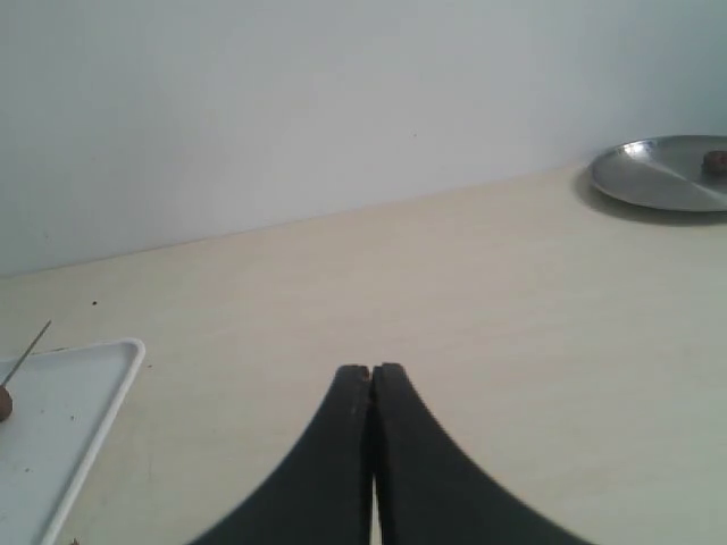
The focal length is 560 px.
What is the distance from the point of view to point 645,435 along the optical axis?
1.109ft

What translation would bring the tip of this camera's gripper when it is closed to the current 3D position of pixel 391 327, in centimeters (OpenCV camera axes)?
(2.4, 3.2, 35.3)

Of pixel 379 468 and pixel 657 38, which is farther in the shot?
pixel 657 38

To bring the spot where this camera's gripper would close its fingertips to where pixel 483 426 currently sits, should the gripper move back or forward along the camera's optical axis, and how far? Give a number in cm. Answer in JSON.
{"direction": "forward", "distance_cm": 24.4}

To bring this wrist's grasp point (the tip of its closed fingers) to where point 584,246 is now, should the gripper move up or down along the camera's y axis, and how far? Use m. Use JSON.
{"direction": "up", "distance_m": 0.037}

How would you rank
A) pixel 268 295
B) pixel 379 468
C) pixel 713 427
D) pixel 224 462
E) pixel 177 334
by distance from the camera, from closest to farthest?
pixel 379 468 → pixel 713 427 → pixel 224 462 → pixel 177 334 → pixel 268 295

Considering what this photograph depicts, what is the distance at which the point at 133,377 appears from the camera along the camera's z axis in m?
0.459

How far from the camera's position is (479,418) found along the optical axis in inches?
14.57

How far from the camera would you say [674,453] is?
324 millimetres

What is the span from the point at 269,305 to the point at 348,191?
215mm

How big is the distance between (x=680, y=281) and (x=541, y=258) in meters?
0.115

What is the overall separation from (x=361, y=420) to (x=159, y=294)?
21.35 inches

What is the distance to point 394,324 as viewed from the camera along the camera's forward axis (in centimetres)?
47.8

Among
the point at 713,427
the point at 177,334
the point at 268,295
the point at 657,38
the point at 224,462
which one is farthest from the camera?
the point at 657,38

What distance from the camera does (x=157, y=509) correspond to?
0.352 m

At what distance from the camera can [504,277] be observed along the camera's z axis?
1.676 feet

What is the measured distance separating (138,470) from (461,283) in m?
0.302

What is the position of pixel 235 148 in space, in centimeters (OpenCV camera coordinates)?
(-14.7, -11.9, 65.5)

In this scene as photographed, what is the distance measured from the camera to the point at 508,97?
64.5 centimetres

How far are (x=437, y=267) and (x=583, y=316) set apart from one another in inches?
5.80

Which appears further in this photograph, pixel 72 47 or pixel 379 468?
pixel 72 47

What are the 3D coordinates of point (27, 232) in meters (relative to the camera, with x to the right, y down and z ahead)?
(-0.410, -0.022, 0.694)

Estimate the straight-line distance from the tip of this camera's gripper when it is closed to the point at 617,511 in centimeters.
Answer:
24.7

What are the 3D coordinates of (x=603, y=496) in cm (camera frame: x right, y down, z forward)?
(13.2, 13.5, 30.8)

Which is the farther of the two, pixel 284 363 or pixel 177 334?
pixel 177 334

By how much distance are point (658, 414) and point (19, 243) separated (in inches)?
27.97

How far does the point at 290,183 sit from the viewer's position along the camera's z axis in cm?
68.3
